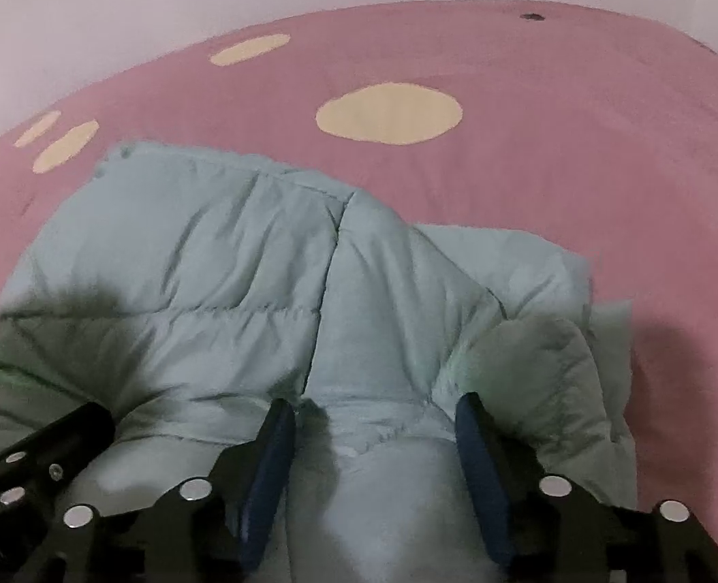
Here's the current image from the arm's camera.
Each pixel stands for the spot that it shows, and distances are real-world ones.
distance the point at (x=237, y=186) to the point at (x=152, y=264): 4.5cm
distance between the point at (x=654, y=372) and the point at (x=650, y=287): 4.6cm
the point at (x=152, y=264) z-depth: 14.4cm
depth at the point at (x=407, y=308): 13.4cm
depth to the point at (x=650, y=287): 16.1cm
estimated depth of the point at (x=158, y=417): 12.8cm
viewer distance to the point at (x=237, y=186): 15.9cm
